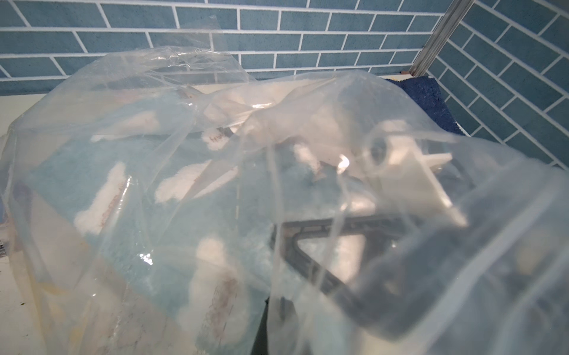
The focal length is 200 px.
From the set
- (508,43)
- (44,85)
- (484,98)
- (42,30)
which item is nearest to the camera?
(42,30)

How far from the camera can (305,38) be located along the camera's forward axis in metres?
0.474

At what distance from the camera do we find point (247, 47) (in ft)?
1.483

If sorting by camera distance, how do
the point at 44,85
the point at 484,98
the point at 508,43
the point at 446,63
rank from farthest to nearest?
the point at 446,63, the point at 484,98, the point at 508,43, the point at 44,85

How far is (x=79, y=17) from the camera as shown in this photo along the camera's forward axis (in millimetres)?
334

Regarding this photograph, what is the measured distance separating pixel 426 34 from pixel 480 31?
0.115 meters

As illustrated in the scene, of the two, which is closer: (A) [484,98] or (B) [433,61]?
(A) [484,98]

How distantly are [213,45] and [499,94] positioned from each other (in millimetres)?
689

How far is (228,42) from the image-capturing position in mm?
433

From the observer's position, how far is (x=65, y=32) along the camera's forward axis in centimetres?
34.2

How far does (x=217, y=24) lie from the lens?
0.404 metres

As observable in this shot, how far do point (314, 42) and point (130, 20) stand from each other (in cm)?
38.1

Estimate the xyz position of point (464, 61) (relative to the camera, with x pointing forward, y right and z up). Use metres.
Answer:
(0.535, 0.497, 0.314)

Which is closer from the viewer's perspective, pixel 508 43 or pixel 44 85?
pixel 44 85

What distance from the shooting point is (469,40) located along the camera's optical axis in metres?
0.518

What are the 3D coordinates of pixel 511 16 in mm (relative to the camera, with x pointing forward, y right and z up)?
(443, 514, 353)

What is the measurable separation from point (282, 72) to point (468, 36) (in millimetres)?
490

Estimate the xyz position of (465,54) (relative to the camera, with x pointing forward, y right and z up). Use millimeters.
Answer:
(530, 496, 330)

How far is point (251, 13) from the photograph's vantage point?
0.405 metres

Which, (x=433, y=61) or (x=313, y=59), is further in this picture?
(x=433, y=61)

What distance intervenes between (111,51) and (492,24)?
2.766 feet

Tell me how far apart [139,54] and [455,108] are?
31.73 inches

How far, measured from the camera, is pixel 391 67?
61.6 centimetres
